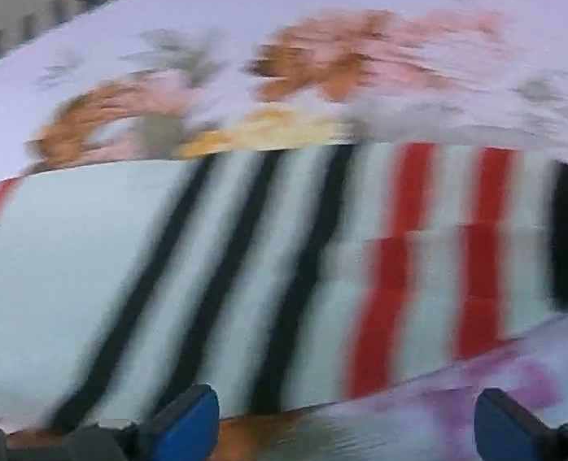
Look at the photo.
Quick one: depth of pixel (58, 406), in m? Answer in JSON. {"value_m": 0.227}
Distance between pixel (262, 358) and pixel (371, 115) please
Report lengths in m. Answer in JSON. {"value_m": 0.153}
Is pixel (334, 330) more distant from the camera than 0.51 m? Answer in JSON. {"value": false}
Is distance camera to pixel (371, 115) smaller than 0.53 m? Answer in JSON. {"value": true}
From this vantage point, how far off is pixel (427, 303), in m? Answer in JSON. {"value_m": 0.213}
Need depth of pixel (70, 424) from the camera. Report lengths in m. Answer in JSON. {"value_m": 0.219}
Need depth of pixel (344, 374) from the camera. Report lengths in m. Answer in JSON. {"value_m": 0.206}
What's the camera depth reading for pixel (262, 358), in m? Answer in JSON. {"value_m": 0.220}
